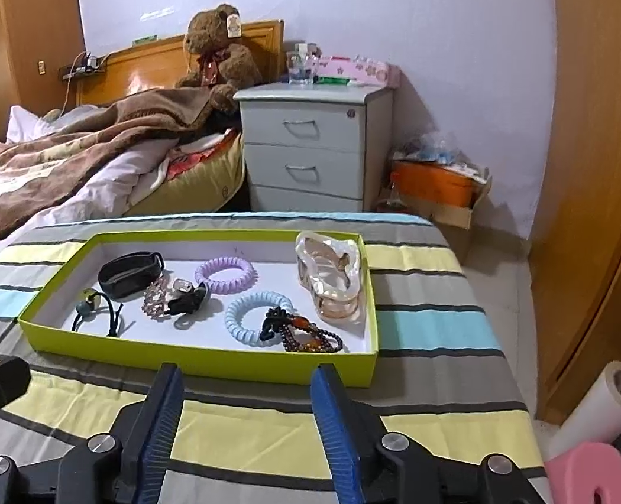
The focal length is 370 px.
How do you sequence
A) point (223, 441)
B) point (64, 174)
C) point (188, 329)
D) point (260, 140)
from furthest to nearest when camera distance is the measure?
point (260, 140)
point (64, 174)
point (188, 329)
point (223, 441)

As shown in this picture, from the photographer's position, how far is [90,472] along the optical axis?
0.182 feet

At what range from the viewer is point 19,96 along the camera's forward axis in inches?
58.26

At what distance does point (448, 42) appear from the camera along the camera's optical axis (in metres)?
1.12

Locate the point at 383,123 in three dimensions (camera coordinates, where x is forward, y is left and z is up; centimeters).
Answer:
(116.5, -25.7, 43.1)

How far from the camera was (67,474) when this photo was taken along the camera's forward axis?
2.09 inches

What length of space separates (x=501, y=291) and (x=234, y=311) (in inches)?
44.51

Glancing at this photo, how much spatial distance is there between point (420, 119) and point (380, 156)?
29.1 cm

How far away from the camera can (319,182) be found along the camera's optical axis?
108.5 cm

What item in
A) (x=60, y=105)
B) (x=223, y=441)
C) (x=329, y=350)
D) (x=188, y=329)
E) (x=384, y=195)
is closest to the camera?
(x=223, y=441)

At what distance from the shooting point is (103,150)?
0.83 metres

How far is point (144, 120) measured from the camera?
3.270 feet

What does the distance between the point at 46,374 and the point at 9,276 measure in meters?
0.21

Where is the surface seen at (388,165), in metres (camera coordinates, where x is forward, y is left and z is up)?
(1.320, -0.299, 0.322)

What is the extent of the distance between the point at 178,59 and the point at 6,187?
104.3 cm

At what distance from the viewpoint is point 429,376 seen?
0.774 feet

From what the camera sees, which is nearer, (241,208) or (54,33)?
(241,208)

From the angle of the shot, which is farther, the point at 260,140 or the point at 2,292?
the point at 260,140

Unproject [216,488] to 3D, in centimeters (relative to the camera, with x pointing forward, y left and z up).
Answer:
(16.3, 4.7, -12.8)

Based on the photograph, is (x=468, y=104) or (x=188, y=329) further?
(x=468, y=104)

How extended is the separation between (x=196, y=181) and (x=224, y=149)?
0.17 metres

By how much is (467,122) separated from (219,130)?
910 mm

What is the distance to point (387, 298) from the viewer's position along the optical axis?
310 millimetres
